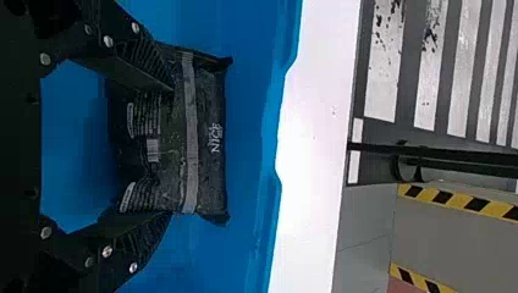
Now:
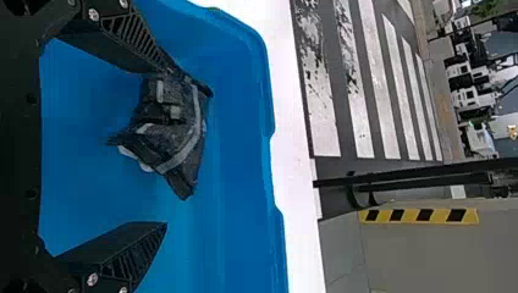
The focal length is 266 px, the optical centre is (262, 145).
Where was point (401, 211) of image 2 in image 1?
[448, 195]
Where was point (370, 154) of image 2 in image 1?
[430, 126]
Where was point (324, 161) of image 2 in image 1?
[373, 125]
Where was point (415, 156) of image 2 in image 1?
[485, 138]
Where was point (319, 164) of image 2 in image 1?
[367, 126]
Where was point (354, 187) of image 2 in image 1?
[401, 158]
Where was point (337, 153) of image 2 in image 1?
[391, 118]
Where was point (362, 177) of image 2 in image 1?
[413, 149]
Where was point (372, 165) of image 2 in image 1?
[428, 138]
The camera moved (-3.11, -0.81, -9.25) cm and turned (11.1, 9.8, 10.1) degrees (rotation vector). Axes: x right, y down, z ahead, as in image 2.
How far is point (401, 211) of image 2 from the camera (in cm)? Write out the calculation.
In image 1: (448, 195)
Lens distortion: small
With the camera's turn undone = (448, 195) rotated by (-11.1, -9.8, -10.1) degrees = (403, 214)
Shift in y = 214 - 211 = 3 px, too small to triangulate
Depth by eye ≈ 197.1 cm
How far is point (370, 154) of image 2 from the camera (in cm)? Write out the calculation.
In image 1: (430, 126)
Lens distortion: small
With the camera's turn undone = (430, 126) rotated by (-11.1, -9.8, -10.1) degrees = (371, 154)
Shift in x = 371 - 370 = 1 px, too small to triangulate
Depth by eye ≈ 264.5 cm
